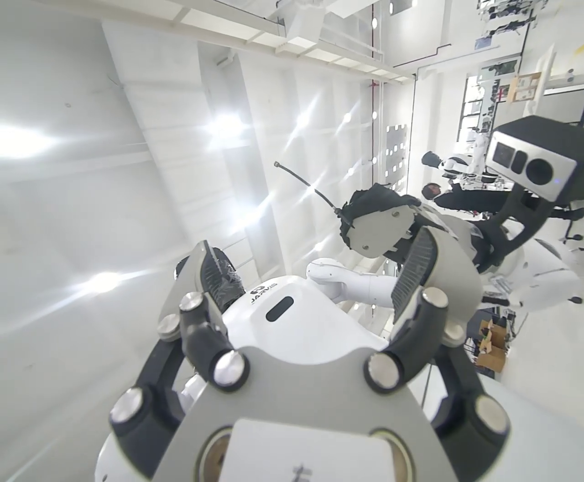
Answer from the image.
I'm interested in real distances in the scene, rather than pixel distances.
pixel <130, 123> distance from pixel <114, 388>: 5.5 metres.
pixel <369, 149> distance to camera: 7.3 metres.
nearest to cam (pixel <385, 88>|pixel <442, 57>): Pixel <442, 57>.
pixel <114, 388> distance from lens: 4.3 metres.
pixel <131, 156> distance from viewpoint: 3.9 metres.
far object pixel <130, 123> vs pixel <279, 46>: Pixel <279, 46>.
